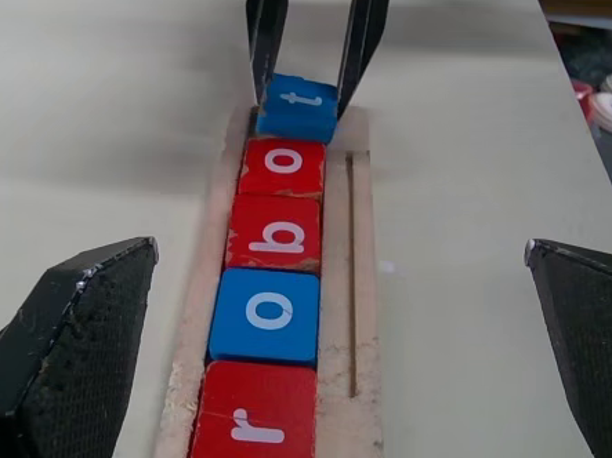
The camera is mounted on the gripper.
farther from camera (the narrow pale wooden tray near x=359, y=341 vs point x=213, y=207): point x=213, y=207
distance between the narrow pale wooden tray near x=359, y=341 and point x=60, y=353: 11.2cm
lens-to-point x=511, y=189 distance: 21.8cm
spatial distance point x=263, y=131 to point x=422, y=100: 8.3cm
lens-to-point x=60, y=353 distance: 6.5cm
